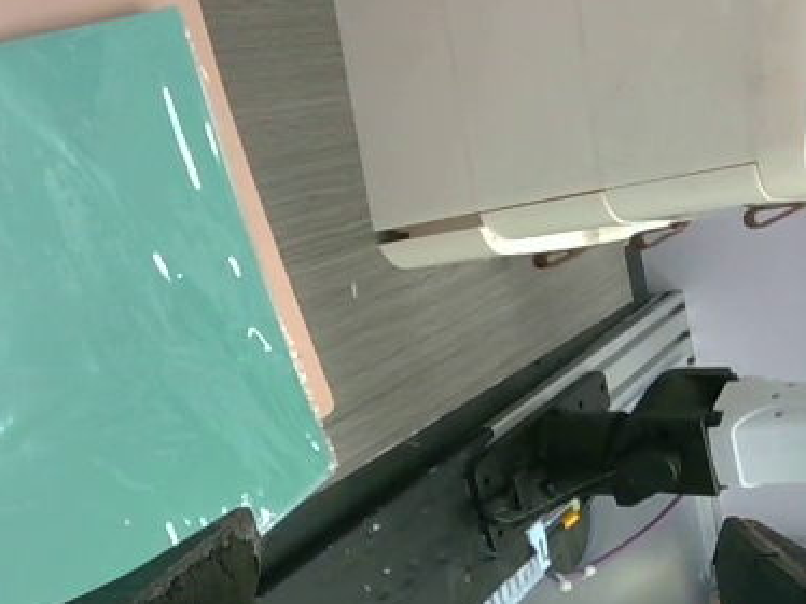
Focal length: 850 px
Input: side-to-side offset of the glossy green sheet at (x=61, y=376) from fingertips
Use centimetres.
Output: 17.3 cm left
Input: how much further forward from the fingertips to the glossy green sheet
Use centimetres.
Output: 14.2 cm
